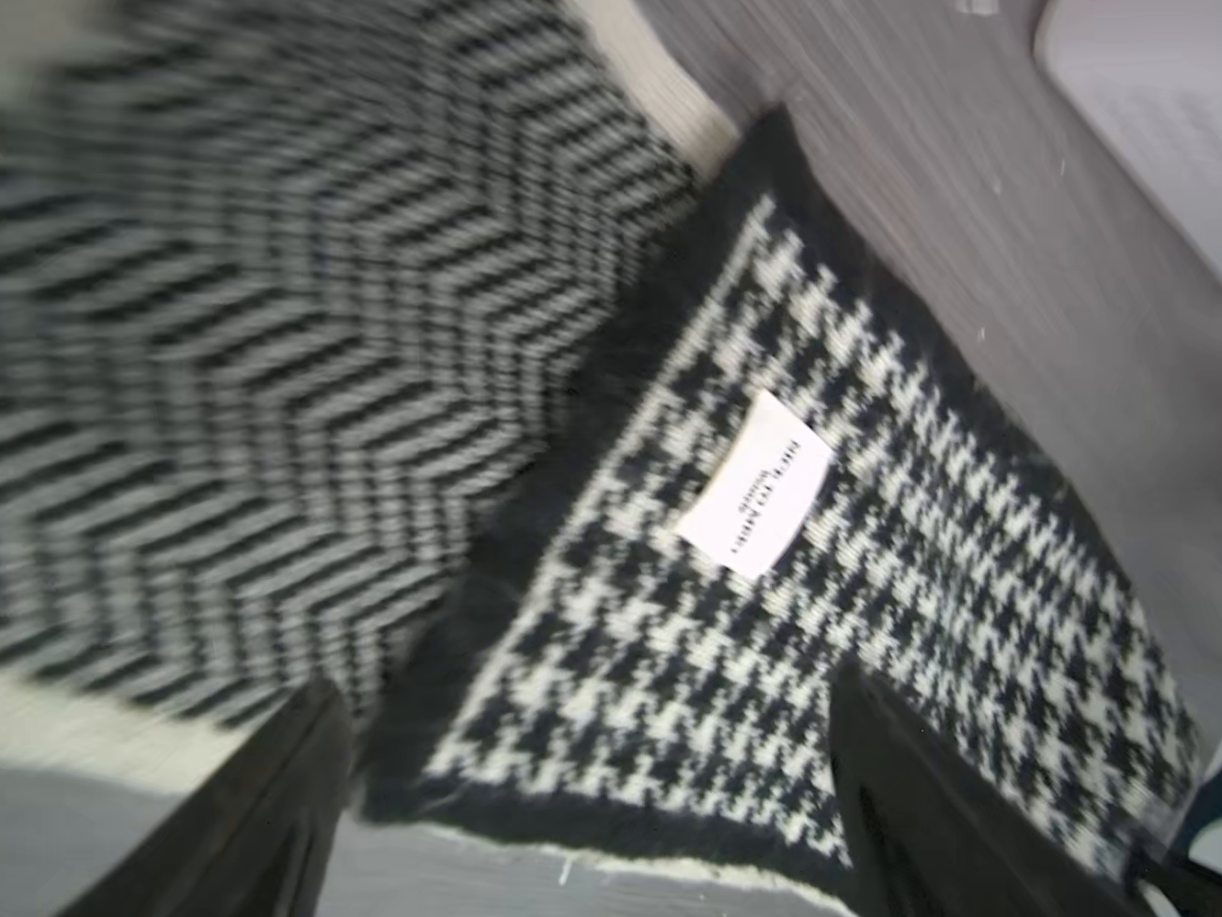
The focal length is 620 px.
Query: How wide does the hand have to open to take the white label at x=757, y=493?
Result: Best guess: 0.05 meters.
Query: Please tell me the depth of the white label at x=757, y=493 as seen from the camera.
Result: Maybe 0.19 meters.
